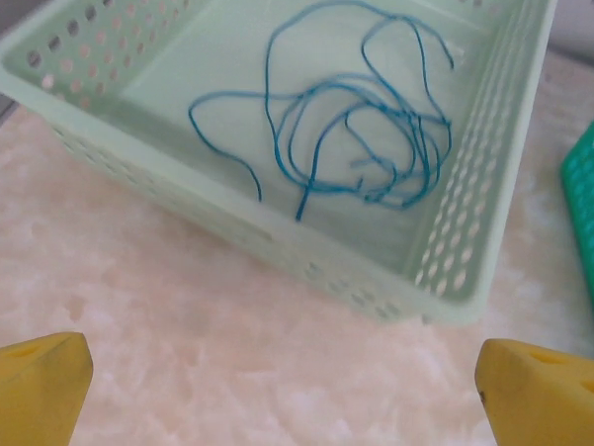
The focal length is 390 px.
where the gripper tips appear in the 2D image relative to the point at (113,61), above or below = below
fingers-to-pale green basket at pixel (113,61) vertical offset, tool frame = up 50 millimetres
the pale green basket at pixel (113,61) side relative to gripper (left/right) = left
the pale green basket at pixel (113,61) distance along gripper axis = 203 millimetres
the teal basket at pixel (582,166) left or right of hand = right
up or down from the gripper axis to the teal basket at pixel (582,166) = down
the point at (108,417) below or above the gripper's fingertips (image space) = below
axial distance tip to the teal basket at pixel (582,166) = 201 millimetres
